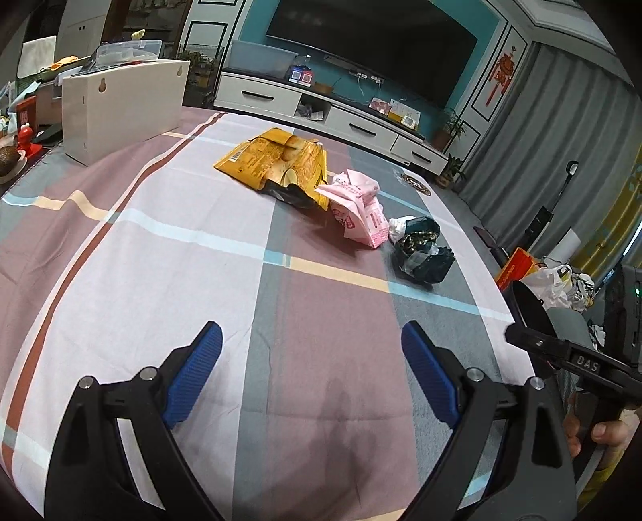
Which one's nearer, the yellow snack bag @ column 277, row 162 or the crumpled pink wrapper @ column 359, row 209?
the crumpled pink wrapper

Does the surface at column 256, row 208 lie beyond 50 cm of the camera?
no

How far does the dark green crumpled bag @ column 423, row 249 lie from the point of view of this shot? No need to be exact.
23 cm

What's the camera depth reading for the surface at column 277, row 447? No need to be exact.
11 cm

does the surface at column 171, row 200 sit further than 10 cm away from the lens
yes

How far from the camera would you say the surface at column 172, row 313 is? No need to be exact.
14 cm

